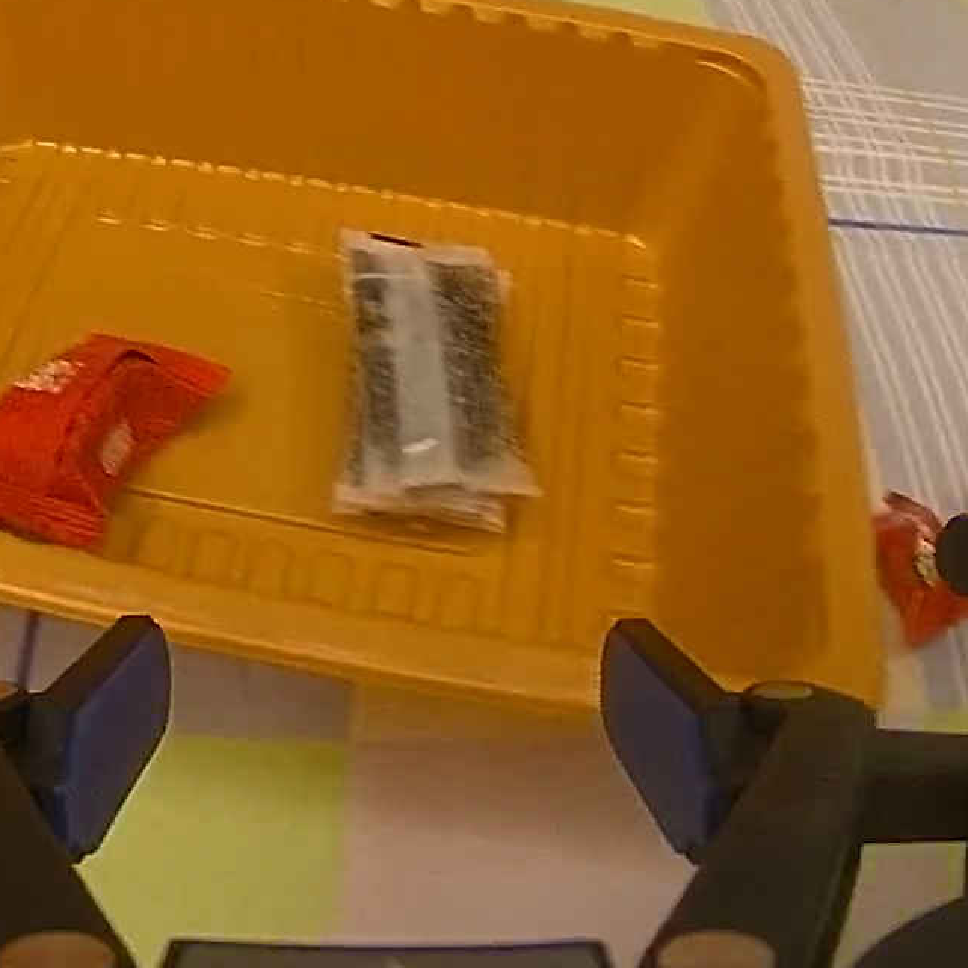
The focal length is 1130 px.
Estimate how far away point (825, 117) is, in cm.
39.1
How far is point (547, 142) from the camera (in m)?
0.33
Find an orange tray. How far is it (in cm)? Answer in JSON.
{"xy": [43, 142], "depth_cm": 35.1}
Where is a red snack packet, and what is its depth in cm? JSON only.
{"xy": [43, 468], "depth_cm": 24.8}
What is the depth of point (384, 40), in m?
0.32
